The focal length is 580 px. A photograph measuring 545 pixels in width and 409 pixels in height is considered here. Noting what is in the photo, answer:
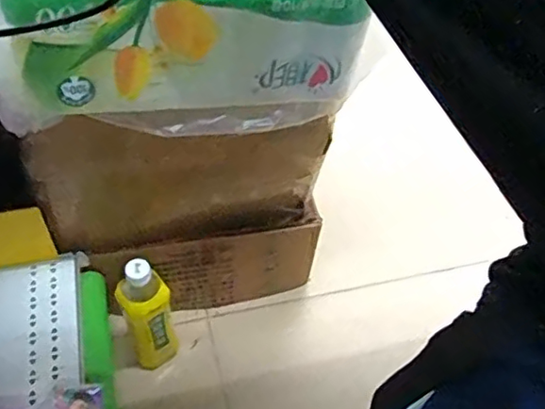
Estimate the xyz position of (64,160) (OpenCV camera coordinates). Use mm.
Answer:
(-242, -51, 673)

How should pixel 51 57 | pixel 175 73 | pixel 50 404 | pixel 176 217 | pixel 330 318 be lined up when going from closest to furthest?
pixel 51 57 < pixel 175 73 < pixel 50 404 < pixel 176 217 < pixel 330 318

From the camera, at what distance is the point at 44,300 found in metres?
0.73

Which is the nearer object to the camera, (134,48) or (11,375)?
(134,48)

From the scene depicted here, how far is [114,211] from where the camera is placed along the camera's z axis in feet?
2.48

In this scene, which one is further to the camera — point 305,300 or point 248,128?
point 305,300

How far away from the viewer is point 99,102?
55.7 cm

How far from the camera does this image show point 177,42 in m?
0.53

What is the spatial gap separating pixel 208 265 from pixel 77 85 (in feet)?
1.28

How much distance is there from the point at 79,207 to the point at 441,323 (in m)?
0.58

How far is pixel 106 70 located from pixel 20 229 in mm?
281

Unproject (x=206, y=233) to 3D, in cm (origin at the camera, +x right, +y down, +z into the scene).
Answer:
(-9.5, 4.1, 82.9)

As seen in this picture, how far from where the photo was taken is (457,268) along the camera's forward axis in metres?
0.97

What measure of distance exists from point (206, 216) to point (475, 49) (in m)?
0.55

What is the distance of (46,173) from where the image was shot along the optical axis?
678 millimetres

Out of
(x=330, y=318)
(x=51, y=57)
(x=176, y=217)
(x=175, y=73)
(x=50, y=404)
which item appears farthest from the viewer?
(x=330, y=318)

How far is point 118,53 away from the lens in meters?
0.52

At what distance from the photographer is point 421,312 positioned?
36.82 inches

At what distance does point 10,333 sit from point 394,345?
549mm

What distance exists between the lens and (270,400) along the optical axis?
0.85 meters

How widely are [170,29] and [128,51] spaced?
0.139 ft

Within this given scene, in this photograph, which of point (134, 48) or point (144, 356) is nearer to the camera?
point (134, 48)

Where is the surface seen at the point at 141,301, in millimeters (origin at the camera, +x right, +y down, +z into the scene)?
(-164, 121, 725)
